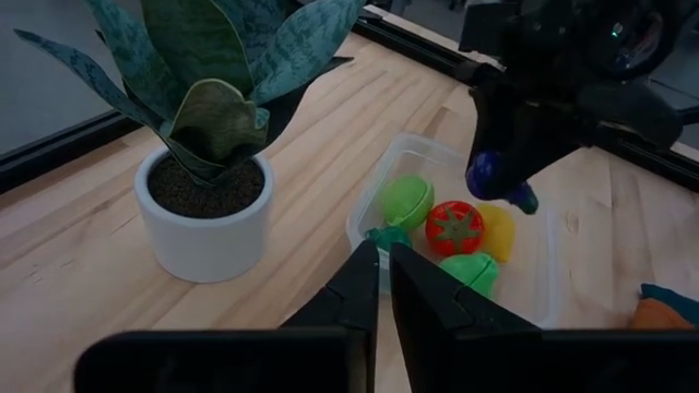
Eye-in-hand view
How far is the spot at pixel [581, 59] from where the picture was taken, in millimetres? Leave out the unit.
222
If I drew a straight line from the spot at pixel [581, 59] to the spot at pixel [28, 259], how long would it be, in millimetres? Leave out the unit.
415
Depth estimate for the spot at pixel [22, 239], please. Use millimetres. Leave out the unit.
274
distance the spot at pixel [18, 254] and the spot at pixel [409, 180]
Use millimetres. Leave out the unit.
332
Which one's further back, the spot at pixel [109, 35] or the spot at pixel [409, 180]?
spot at pixel [409, 180]
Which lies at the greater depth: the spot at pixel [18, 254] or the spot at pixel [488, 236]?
spot at pixel [488, 236]
